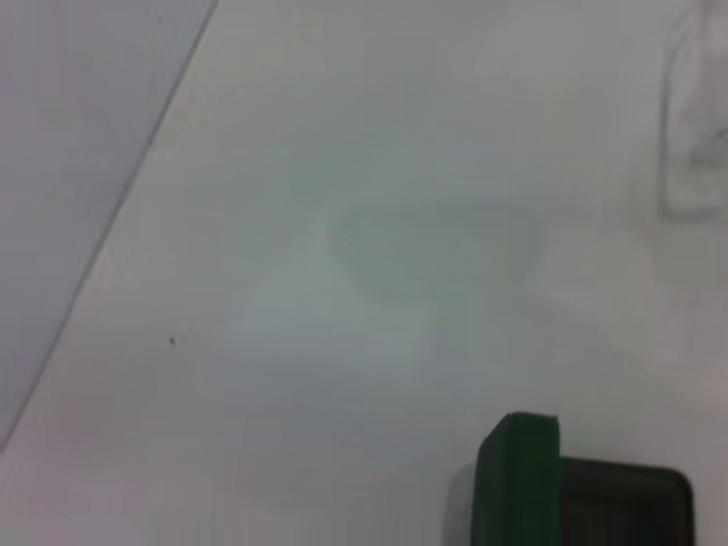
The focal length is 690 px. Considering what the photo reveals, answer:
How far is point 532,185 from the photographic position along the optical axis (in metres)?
0.361

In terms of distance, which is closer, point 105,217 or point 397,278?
point 397,278

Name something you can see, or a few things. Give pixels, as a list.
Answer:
- case [518, 477]

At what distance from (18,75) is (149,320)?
0.457ft

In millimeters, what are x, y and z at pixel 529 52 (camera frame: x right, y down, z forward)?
(100, -129, 404)

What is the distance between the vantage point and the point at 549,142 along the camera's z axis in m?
0.371

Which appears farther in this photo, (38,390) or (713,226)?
(38,390)

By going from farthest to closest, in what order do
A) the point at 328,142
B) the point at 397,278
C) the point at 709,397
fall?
the point at 328,142
the point at 397,278
the point at 709,397

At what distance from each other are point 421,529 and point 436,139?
20.8 centimetres

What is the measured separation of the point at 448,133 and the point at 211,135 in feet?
0.493

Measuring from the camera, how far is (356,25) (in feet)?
1.476

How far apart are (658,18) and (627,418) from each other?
0.233 m

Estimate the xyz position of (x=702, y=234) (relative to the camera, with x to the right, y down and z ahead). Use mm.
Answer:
(161, -19, 326)

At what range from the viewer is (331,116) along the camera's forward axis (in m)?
0.419

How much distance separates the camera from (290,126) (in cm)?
42.3

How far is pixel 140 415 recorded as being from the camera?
0.357m

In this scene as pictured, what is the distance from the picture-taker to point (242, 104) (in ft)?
1.449

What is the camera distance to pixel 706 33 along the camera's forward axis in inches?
14.93
